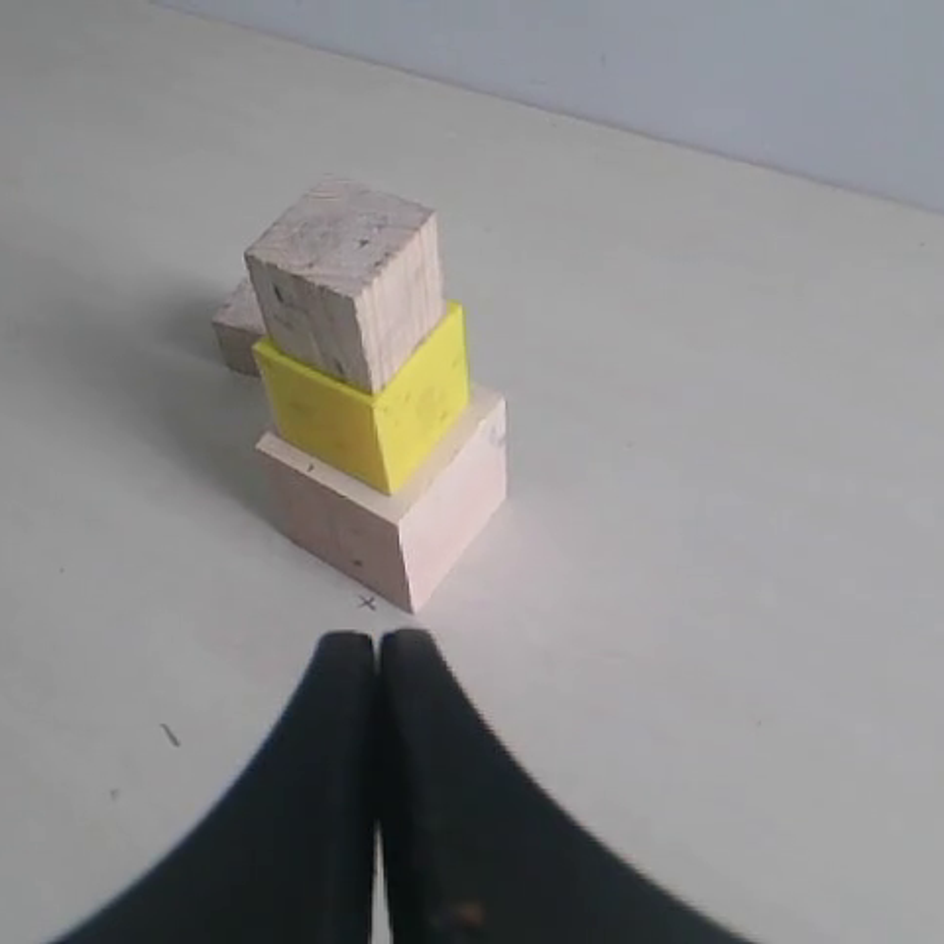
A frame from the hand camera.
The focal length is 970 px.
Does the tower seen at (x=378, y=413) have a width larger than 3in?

yes

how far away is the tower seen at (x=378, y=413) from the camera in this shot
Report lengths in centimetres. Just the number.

36.1

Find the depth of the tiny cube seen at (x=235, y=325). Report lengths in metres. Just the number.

0.535

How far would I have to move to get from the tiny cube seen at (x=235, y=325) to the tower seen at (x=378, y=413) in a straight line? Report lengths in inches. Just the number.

7.8

